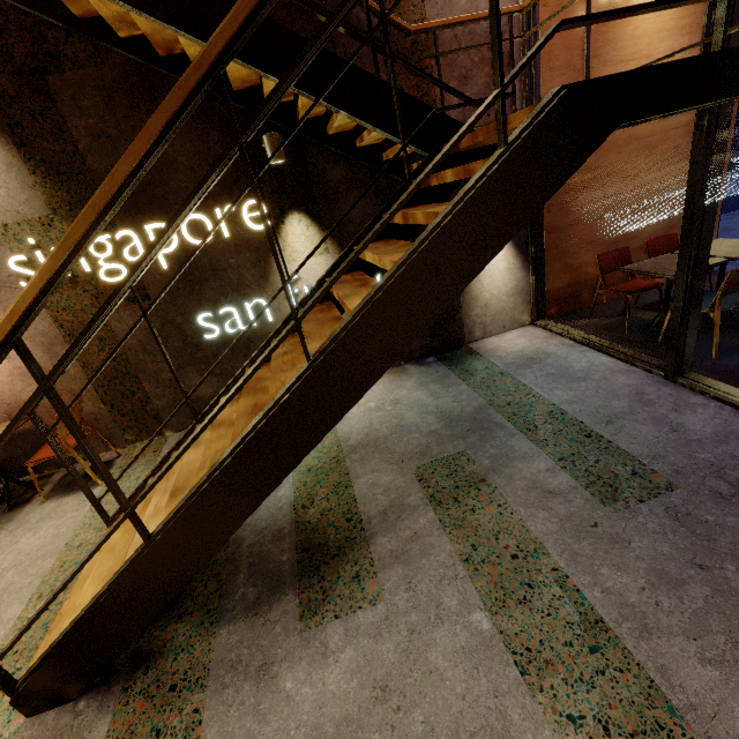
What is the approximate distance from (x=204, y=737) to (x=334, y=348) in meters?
1.93

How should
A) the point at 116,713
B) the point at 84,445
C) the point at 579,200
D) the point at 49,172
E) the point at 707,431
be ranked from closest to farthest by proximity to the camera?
the point at 84,445 → the point at 116,713 → the point at 707,431 → the point at 49,172 → the point at 579,200

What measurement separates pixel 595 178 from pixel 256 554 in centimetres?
554

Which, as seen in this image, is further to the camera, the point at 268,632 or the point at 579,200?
the point at 579,200

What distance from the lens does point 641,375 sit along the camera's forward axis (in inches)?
139

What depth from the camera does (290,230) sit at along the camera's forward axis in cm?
405

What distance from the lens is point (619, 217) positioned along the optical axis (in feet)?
16.0

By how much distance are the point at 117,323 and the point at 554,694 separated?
4687 mm

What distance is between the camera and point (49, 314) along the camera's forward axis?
3.84m

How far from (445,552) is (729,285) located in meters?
3.42

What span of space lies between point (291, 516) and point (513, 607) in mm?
1663

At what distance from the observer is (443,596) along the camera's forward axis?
2076 mm

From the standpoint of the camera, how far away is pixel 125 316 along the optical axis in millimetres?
4004

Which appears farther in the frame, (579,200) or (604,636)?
(579,200)

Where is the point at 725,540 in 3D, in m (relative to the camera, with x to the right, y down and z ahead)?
(1.94, 0.93, 2.01)

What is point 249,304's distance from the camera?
422 centimetres

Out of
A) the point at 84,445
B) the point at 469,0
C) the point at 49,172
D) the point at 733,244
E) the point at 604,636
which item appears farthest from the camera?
the point at 733,244

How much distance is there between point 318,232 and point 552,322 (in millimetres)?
3252

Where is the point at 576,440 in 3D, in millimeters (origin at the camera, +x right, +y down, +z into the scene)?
(1652, 566, 2945)

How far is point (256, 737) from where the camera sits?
1.69m

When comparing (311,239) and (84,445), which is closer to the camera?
(84,445)

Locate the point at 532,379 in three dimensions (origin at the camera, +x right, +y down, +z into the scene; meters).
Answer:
(1.72, 0.10, 3.90)

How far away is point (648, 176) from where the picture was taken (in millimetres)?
4754
